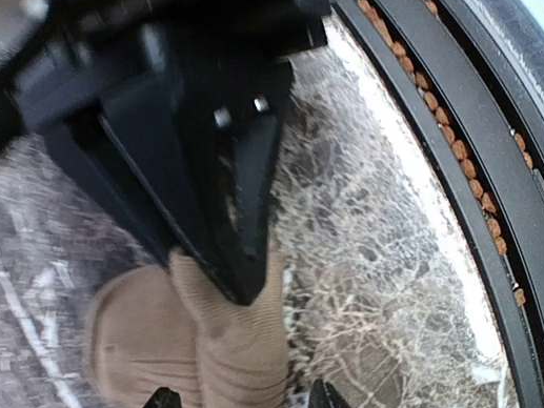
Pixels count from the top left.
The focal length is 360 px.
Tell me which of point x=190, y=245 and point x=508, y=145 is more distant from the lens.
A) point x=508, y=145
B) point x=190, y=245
A

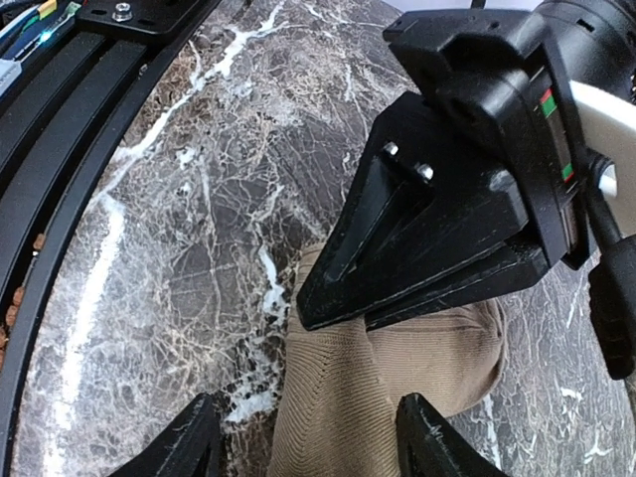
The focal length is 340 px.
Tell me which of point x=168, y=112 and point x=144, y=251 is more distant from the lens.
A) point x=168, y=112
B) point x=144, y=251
A

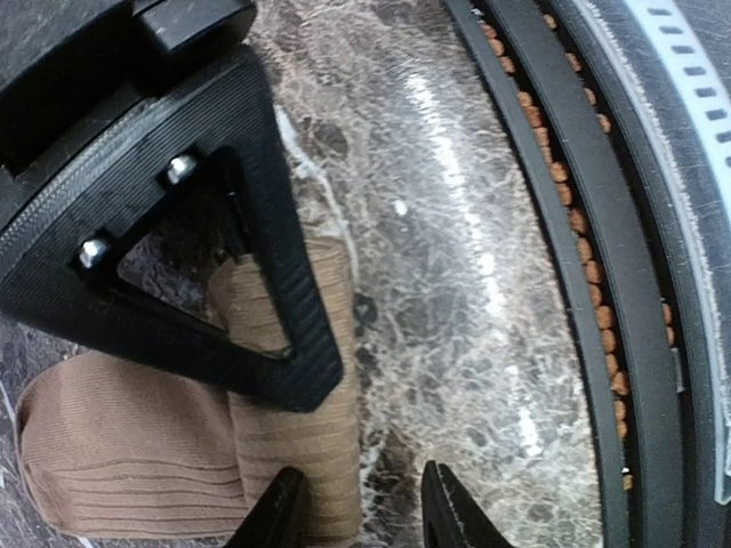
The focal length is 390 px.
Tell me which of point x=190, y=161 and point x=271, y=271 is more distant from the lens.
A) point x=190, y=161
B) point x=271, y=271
B

